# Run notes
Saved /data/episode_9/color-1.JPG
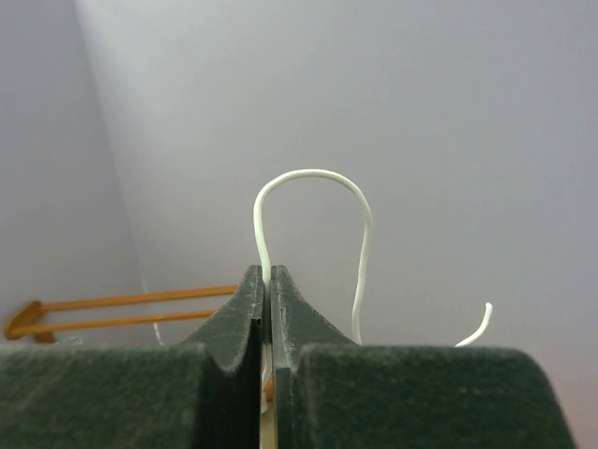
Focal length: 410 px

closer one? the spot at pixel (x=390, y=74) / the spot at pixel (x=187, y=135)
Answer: The spot at pixel (x=390, y=74) is nearer the lens.
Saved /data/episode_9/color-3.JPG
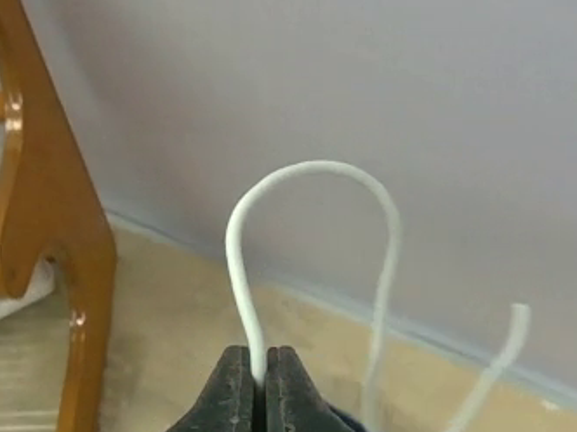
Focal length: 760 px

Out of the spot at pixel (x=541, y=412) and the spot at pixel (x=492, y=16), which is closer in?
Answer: The spot at pixel (x=492, y=16), by the look of it.
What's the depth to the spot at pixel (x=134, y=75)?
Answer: About 44.3 centimetres.
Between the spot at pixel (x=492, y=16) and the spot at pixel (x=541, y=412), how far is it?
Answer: Close to 27.9 centimetres.
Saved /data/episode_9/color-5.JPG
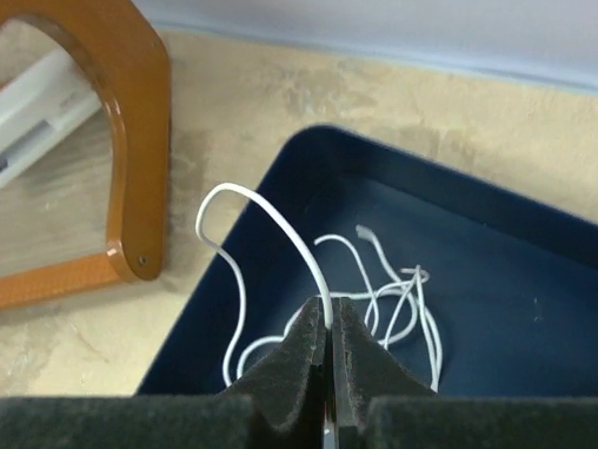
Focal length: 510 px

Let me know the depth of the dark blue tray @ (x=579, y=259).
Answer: 23.8 centimetres or so.
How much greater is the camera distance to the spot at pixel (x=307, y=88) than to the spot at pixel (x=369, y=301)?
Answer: Around 7.0 centimetres deeper.
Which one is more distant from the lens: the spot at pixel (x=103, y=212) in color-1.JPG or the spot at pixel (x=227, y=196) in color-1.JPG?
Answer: Looks like the spot at pixel (x=103, y=212) in color-1.JPG.
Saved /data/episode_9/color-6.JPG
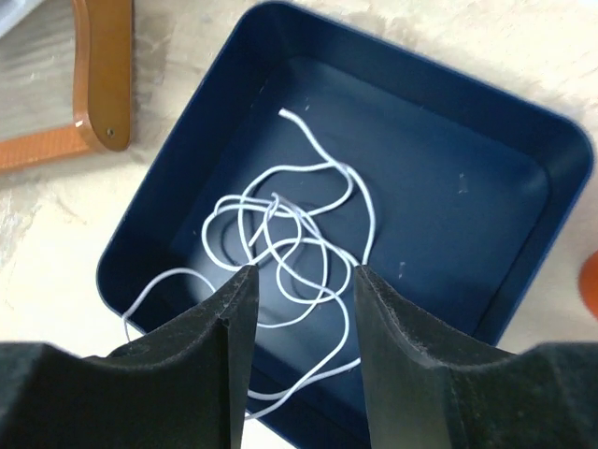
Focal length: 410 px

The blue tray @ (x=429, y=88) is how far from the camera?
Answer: The depth is 20.9 centimetres.
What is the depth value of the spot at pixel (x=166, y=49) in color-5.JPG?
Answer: The spot at pixel (x=166, y=49) in color-5.JPG sits about 39.8 centimetres away.
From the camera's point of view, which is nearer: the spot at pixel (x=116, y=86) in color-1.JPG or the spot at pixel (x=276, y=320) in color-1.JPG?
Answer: The spot at pixel (x=276, y=320) in color-1.JPG.
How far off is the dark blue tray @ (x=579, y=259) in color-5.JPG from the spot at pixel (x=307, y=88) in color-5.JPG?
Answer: The distance is about 19.8 centimetres.
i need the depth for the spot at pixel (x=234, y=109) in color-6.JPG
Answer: It's about 25.0 centimetres away.
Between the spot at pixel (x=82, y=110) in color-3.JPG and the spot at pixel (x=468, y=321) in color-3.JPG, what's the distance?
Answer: The distance is about 28.5 centimetres.
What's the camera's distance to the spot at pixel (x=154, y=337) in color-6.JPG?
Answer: About 8.3 centimetres from the camera.
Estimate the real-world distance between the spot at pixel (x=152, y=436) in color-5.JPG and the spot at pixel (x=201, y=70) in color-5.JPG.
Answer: Around 37.4 centimetres.
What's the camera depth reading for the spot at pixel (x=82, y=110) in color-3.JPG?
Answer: Estimated at 50.0 centimetres.
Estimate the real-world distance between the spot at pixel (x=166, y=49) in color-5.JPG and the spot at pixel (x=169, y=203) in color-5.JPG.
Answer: Somewhere around 12.9 centimetres.
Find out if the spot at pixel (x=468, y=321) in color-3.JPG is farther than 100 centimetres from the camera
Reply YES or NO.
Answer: NO
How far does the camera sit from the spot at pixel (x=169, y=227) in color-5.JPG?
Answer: 33.8 centimetres, roughly.
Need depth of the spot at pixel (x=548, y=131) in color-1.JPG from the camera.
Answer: 52.9 centimetres or so.
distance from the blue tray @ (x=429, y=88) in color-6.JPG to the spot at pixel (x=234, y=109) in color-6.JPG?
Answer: Just about 11.5 centimetres.
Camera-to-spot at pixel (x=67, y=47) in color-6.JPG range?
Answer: 29.8 centimetres, roughly.
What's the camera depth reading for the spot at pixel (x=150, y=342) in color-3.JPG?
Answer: The depth is 52.1 centimetres.
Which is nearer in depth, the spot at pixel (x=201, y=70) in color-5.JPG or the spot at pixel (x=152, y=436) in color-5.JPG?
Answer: The nearer one is the spot at pixel (x=152, y=436) in color-5.JPG.
